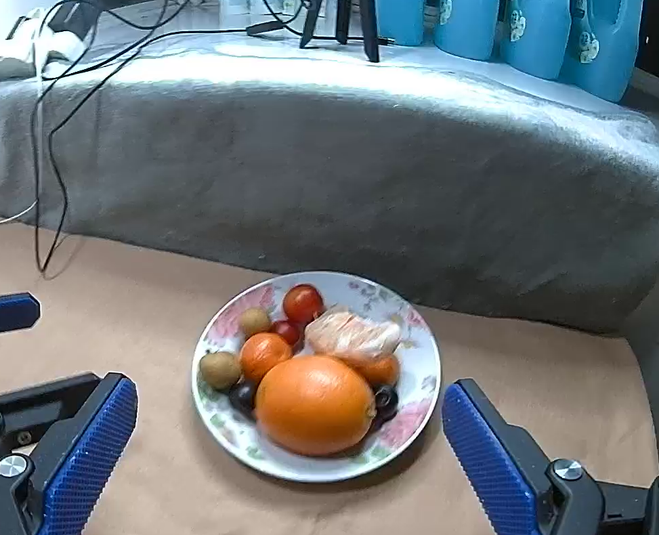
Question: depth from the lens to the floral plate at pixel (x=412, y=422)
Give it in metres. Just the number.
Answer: 0.257

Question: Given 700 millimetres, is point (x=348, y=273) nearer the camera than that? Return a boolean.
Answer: true

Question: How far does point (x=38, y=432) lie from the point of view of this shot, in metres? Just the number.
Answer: 0.099

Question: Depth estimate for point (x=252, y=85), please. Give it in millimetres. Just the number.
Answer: 286

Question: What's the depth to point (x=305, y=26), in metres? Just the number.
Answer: 0.392

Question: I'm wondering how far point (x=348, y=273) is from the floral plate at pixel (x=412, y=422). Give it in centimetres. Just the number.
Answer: 16.0

